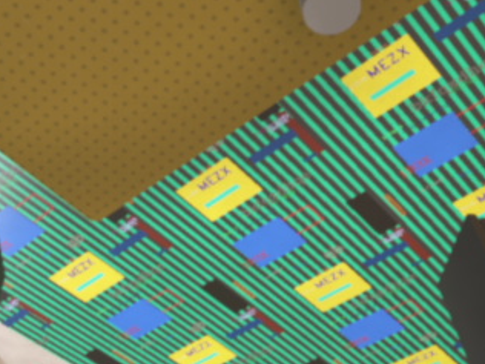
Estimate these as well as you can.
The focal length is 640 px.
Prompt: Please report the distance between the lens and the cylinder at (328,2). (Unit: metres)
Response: Approximately 0.48 m.

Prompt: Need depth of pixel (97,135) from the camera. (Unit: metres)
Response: Somewhere near 0.58 m.

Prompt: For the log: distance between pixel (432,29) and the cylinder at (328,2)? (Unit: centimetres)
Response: It comes to 11 cm.

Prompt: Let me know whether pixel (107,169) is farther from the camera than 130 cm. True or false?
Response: False

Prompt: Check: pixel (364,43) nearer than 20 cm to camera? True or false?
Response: False

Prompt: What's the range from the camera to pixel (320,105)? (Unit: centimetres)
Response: Pixel (320,105) sits about 58 cm away.

